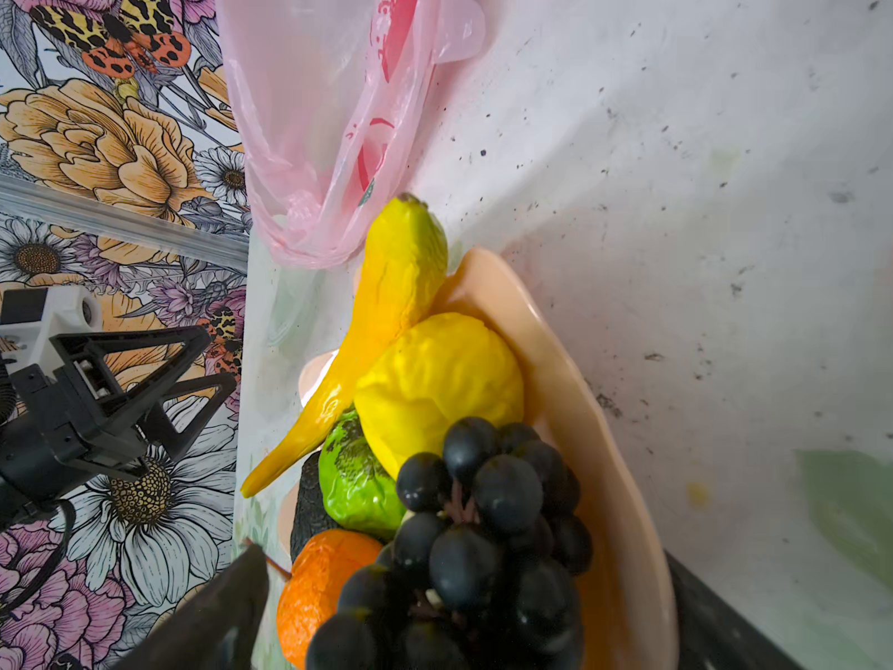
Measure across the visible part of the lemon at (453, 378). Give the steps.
True size ≈ 5.9 cm
Edge pixels: (361, 421), (511, 352)
Size in pixels = √((511 - 361)² + (421 - 352)²) = 165 px
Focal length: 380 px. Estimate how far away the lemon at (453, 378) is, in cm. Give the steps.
Distance = focal length · true size / size in pixels = 380 · 5.9 / 165 = 13.6 cm
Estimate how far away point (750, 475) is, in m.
0.12
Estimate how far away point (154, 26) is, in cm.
45.3
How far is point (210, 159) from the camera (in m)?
0.63
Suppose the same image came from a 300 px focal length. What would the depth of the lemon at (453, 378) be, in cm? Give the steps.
Distance = focal length · true size / size in pixels = 300 · 5.9 / 165 = 10.7 cm
